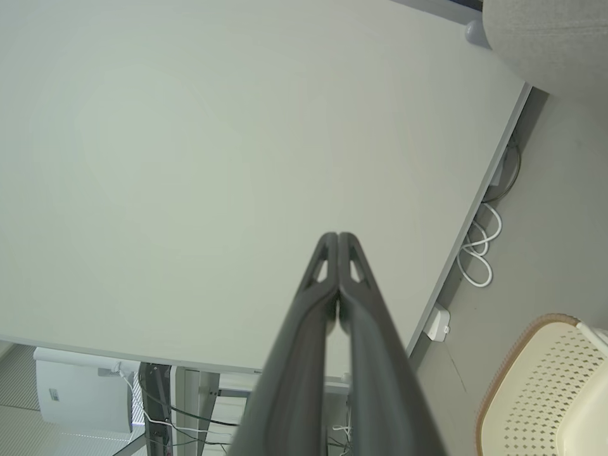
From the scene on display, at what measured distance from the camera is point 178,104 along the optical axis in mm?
616

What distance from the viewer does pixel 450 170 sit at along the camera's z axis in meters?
0.660

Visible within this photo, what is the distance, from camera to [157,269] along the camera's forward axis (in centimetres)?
78.1

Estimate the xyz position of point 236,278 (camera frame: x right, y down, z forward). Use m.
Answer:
(-0.164, 0.124, 0.790)

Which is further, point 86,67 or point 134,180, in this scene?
point 134,180

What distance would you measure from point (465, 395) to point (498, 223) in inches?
17.08

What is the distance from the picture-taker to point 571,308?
1.577ft

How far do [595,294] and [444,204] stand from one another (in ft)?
1.103

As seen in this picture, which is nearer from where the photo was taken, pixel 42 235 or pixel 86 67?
pixel 86 67

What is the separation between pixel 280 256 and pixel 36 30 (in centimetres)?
61.6

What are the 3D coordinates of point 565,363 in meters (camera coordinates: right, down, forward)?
(0.387, 0.202, 0.408)

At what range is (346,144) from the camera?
0.641 metres

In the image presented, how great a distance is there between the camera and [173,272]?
0.784 m

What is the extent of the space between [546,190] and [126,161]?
2.829ft

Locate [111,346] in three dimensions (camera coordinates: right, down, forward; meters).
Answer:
(-0.518, 0.320, 0.890)

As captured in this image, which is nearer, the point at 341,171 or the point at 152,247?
the point at 341,171

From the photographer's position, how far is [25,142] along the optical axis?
0.652 meters

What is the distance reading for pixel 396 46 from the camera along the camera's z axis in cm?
55.9

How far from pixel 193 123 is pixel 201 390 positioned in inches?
37.69

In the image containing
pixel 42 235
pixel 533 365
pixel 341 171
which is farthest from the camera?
pixel 42 235

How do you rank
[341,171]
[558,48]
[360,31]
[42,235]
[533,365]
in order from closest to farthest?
[558,48]
[533,365]
[360,31]
[341,171]
[42,235]

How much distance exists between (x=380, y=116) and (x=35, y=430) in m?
2.316

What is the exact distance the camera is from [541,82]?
0.293 meters
